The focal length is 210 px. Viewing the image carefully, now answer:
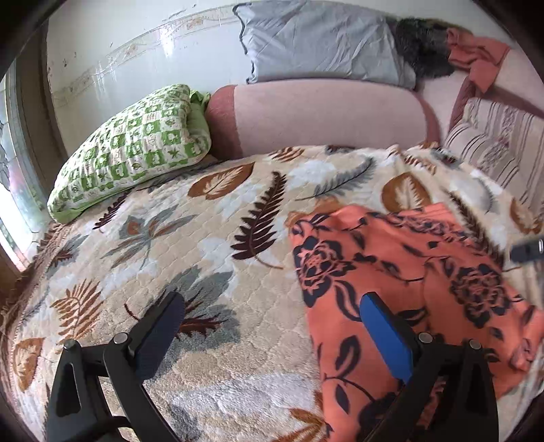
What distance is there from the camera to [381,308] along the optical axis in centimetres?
9.1

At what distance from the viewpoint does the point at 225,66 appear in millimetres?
601

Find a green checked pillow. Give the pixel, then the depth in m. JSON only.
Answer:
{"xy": [129, 149], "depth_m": 0.376}

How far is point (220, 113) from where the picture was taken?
515 mm

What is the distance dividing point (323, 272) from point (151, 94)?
0.717 metres

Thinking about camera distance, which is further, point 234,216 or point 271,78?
point 271,78

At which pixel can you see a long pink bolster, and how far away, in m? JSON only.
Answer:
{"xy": [323, 115], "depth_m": 0.506}

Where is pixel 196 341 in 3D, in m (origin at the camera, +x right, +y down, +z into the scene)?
(-0.072, 0.103, 0.172)

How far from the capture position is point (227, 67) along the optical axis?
1.984 ft

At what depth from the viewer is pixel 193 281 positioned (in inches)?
9.12

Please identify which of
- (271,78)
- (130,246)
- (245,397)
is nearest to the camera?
(245,397)

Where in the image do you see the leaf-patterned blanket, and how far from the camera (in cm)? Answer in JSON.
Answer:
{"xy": [169, 238], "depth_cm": 29.6}

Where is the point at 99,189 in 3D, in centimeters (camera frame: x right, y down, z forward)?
(-42.0, -10.9, 37.5)

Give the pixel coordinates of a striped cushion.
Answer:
[492,143]

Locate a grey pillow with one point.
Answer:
[319, 40]

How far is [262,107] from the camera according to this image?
50.0cm

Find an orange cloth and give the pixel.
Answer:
(476, 54)

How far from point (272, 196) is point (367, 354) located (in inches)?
11.42

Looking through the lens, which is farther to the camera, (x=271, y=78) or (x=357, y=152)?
(x=271, y=78)

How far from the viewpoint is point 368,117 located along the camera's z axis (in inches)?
19.91

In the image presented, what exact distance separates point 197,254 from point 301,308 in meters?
0.154

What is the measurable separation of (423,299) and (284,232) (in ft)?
0.637

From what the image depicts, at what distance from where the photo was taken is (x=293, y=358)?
6.11 inches
